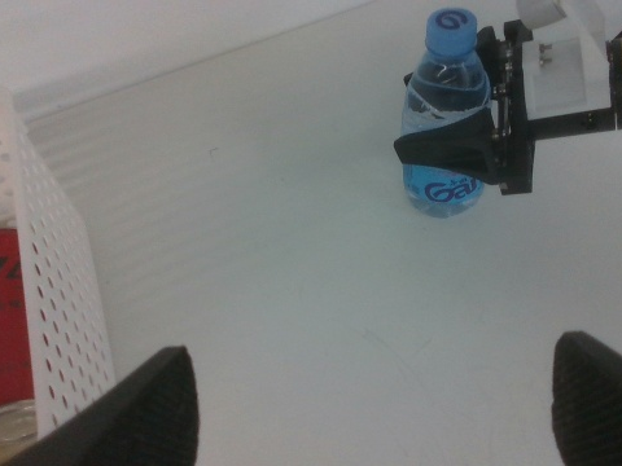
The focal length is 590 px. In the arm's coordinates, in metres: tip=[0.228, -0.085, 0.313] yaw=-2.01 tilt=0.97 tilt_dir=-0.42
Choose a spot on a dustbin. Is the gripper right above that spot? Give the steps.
Dustbin: at (57, 298)
Going straight down, the gripper lands: below the image
Offset right in the image ≈ -0.180 m
Offset up in the image ≈ 0.120 m
Image right, in the arm's axes = (cos(yaw), sin(yaw)) = (cos(-2.01), sin(-2.01)) = (-0.425, -0.905)
Image up, in the arm's axes = (-sin(yaw), cos(yaw)) = (0.905, -0.425)
Move = offset right × image right + offset up × image up = -0.180 × (-0.425, -0.905) + 0.120 × (0.905, -0.425) = (0.185, 0.112) m
New position = tip + move = (0.228, -0.085) + (0.185, 0.112) = (0.413, 0.027) m
Length of the move = √(0.185² + 0.112²) = 0.216 m
Lined up (within 0.02 m)? 0.216 ≥ 0.02, so no
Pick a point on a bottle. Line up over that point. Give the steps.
Bottle: at (449, 89)
Going straight down, the gripper lands: below the image
Offset right in the image ≈ 0.052 m
Offset up in the image ≈ 0.245 m
Image right, in the arm's axes = (cos(yaw), sin(yaw)) = (cos(-2.01), sin(-2.01)) = (-0.425, -0.905)
Image up, in the arm's axes = (-sin(yaw), cos(yaw)) = (0.905, -0.425)
Move = offset right × image right + offset up × image up = 0.052 × (-0.425, -0.905) + 0.245 × (0.905, -0.425) = (0.200, -0.151) m
New position = tip + move = (0.228, -0.085) + (0.200, -0.151) = (0.428, -0.236) m
Length of the move = √(0.200² + (-0.151)²) = 0.251 m
Lined up before moving (within 0.02 m)? 0.251 ≥ 0.02, so no
